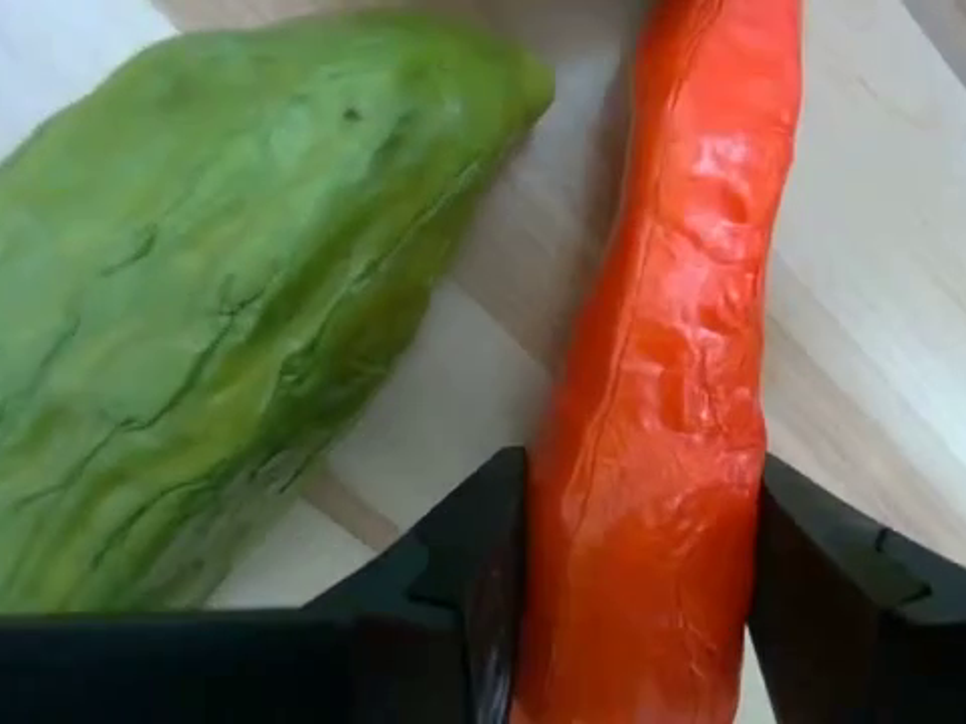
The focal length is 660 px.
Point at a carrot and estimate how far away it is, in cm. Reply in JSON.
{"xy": [667, 344], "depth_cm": 8.1}
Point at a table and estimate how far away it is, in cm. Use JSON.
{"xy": [958, 363], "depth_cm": 13.2}
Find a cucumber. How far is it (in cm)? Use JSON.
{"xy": [176, 302], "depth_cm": 6.5}
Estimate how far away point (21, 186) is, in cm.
6.4
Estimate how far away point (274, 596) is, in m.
0.115
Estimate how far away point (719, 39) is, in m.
0.085
